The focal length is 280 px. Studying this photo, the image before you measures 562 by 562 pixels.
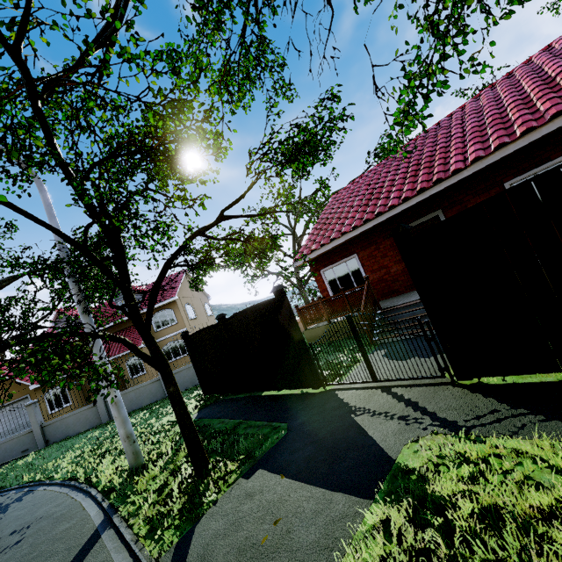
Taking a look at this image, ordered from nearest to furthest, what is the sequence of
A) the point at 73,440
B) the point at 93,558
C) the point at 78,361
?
1. the point at 78,361
2. the point at 93,558
3. the point at 73,440

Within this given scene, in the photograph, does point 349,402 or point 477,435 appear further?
point 349,402

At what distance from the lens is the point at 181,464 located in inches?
219

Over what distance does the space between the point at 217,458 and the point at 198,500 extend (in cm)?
102

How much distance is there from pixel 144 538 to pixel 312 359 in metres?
4.20

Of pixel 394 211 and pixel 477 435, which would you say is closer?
pixel 477 435

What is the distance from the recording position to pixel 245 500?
3.83 metres

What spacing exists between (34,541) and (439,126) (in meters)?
17.2

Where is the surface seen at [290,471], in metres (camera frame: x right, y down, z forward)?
(0.13, 2.73, 4.02)

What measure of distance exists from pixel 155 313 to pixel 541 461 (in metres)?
26.8

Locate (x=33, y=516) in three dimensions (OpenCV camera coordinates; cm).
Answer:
(-566, 540, 643)

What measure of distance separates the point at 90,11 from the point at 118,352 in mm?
24896

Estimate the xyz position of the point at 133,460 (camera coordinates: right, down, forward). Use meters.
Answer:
(-3.35, 4.06, 6.36)

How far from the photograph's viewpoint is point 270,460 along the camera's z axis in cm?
452

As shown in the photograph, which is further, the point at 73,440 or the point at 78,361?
the point at 73,440

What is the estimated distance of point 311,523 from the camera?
3.00 m

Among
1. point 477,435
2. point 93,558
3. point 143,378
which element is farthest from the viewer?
point 143,378

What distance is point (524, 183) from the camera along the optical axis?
340cm

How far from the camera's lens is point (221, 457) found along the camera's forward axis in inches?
210

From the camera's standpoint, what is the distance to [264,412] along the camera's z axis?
6.70 m

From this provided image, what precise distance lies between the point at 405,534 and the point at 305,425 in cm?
296

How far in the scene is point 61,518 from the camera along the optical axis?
227 inches

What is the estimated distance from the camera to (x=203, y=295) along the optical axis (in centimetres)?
3428
